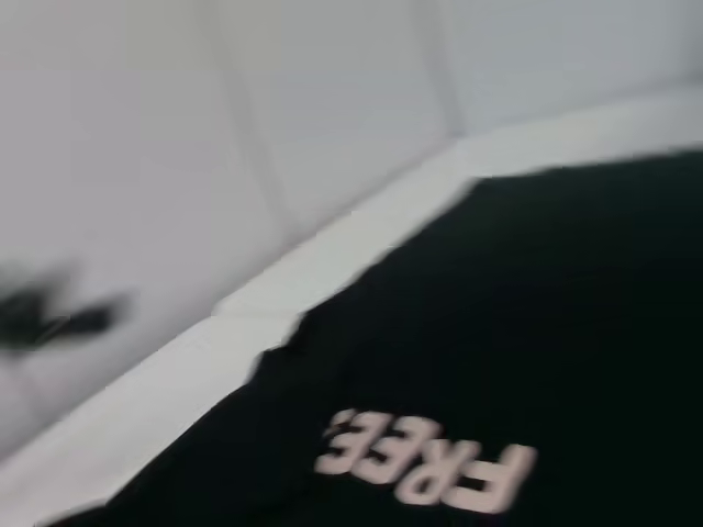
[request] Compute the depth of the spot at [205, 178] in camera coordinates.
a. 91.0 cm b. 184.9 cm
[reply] a
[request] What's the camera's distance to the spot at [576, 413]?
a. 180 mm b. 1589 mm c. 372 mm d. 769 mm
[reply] c
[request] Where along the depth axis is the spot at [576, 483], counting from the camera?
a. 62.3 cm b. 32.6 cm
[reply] b
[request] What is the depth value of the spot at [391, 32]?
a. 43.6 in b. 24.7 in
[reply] a
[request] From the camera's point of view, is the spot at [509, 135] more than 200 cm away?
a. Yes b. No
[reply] b
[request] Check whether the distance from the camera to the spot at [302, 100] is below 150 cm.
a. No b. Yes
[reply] b
